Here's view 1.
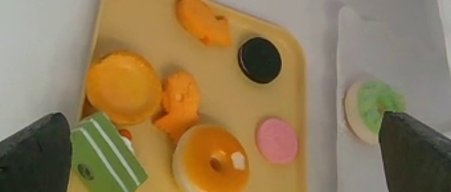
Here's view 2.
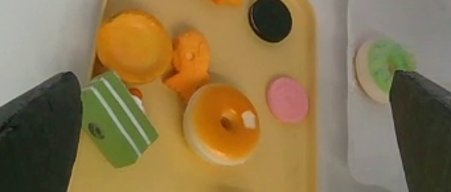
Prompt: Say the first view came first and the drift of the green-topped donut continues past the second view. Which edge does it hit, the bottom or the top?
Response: the top

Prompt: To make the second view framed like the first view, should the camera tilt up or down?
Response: up

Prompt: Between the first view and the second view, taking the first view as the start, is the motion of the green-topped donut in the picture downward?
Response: no

